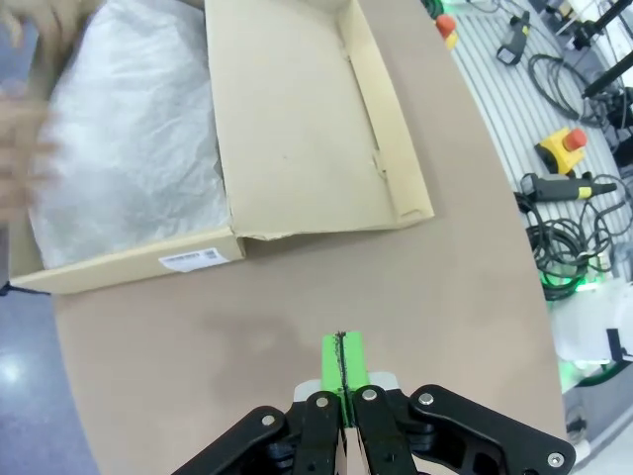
camera distance: point column 441, row 162 less than point column 185, row 198? Answer yes or no.
Answer:
No
What's the distance from my viewpoint to point column 183, row 110? In centimeters, please. Digits only.
Answer:
32.2
depth from camera for point column 572, row 458
In centimeters, please. Digits only.
Answer:
6.1
